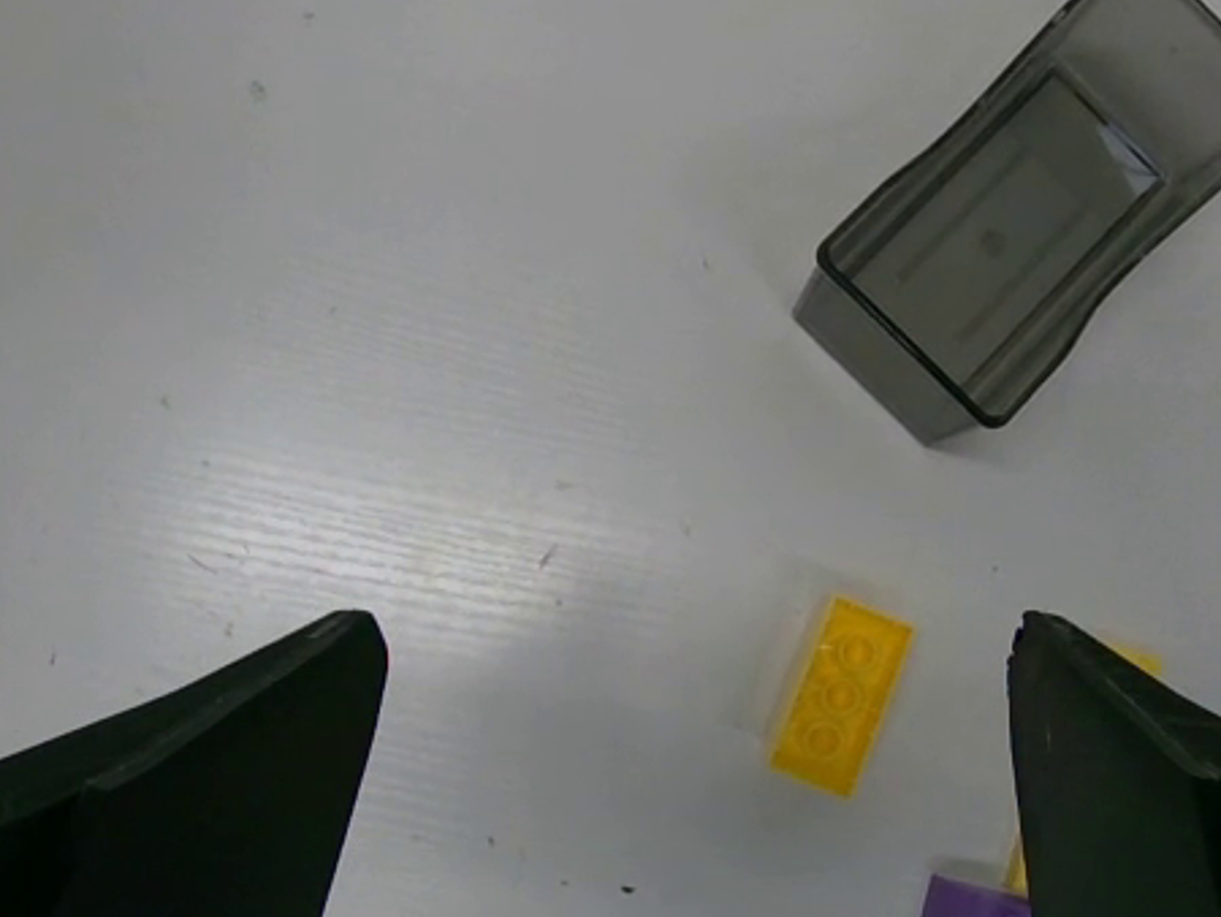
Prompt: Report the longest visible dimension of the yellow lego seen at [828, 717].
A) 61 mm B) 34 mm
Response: A

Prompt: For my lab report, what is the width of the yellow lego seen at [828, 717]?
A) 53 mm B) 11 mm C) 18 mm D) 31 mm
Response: D

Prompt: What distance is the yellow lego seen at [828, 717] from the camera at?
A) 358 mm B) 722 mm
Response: A

